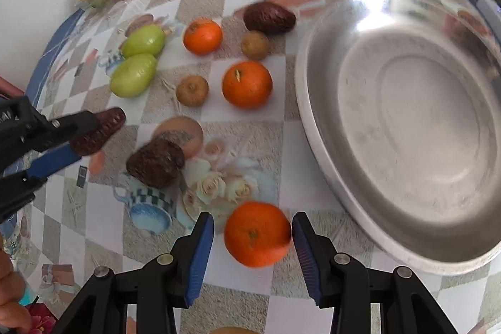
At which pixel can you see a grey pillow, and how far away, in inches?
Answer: Not visible.
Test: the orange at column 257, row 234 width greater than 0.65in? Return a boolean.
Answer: True
